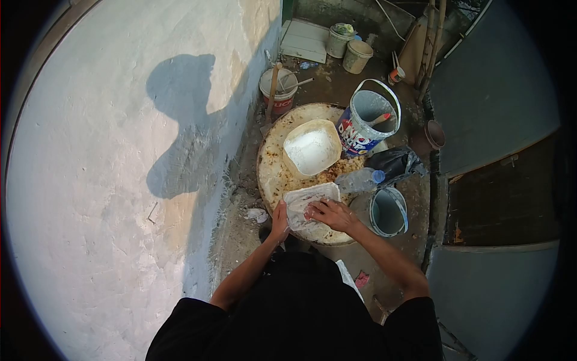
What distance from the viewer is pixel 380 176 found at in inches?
17.01

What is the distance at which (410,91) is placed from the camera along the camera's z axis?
1.964m

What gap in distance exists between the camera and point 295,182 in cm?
64.6

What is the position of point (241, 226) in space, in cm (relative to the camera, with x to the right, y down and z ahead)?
(-36.2, 36.6, 142.8)

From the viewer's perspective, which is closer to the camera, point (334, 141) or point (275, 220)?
point (275, 220)

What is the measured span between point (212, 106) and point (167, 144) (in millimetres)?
337

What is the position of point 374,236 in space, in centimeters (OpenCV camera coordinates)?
(22.2, 13.9, 41.1)

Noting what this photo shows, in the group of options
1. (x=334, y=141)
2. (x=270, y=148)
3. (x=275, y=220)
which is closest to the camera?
(x=275, y=220)

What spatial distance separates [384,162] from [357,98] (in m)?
0.257

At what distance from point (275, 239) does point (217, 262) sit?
39.84 inches

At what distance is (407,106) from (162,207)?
2667 millimetres

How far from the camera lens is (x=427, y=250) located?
154.6cm

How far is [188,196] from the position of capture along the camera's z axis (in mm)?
687

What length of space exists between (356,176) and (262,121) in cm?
133.5

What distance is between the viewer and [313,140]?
66.7cm

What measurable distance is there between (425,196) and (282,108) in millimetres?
1788

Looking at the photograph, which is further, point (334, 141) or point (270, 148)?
point (270, 148)

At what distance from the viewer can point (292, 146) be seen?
640 mm

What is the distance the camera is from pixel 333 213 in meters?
0.438

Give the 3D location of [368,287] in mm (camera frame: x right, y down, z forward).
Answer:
(795, 1035, 1449)

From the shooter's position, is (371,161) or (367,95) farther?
(371,161)

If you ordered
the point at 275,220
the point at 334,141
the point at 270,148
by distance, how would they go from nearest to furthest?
the point at 275,220 → the point at 334,141 → the point at 270,148

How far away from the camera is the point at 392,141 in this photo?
5.761ft
